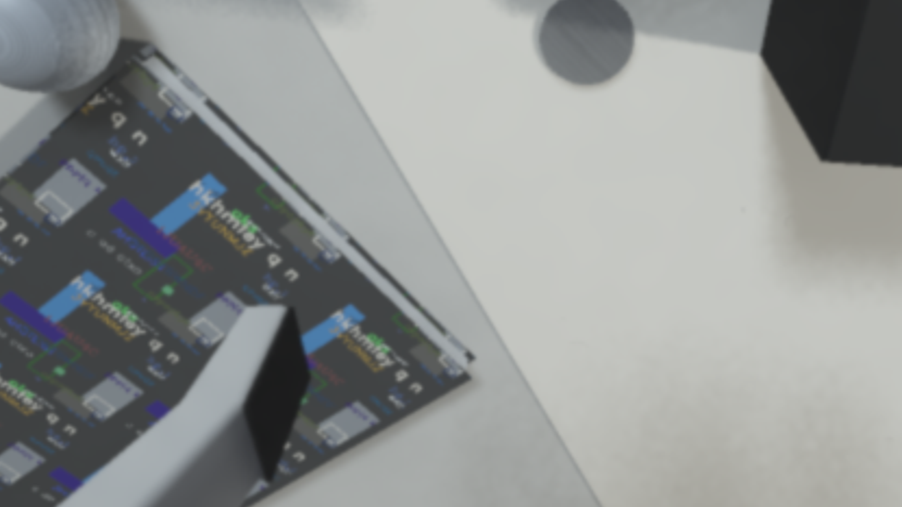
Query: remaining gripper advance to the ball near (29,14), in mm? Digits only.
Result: 87
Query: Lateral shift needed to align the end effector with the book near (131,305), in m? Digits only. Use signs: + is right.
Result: -0.146
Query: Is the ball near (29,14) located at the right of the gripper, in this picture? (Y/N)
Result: N
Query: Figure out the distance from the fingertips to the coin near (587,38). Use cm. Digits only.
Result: 11.3
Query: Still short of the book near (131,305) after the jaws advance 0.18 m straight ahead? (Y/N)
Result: N
